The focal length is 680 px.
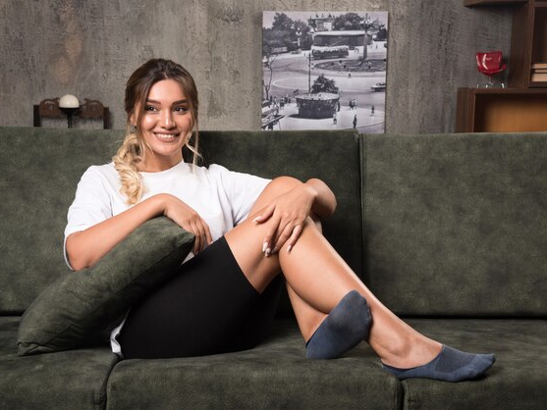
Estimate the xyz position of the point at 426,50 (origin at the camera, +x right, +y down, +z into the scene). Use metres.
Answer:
(1.00, -1.01, 4.47)

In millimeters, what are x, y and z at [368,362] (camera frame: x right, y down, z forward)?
(219, 362, 1571)

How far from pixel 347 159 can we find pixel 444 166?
11.6 inches

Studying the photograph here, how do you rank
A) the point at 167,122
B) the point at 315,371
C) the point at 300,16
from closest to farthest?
the point at 315,371
the point at 167,122
the point at 300,16

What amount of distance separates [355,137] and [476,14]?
2.78 metres

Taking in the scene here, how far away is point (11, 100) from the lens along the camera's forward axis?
4.41 m

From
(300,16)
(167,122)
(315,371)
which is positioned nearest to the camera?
(315,371)

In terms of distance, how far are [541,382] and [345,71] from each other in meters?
3.23

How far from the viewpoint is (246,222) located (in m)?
1.67

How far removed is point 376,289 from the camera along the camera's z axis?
2021 mm

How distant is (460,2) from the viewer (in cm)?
444

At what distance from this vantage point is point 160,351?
63.1 inches

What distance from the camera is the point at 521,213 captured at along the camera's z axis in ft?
6.73

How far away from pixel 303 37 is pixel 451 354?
3246 millimetres

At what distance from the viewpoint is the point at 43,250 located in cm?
194

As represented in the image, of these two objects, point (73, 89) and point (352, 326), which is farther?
point (73, 89)

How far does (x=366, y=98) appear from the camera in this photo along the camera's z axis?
14.8 ft

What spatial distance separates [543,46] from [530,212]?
8.84 ft

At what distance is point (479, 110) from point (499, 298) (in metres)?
2.61

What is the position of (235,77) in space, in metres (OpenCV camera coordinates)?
(-0.25, -0.83, 4.47)

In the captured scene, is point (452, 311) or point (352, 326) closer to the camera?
point (352, 326)

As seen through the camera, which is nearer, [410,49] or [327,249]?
[327,249]

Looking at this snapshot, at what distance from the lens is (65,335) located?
1.57 m
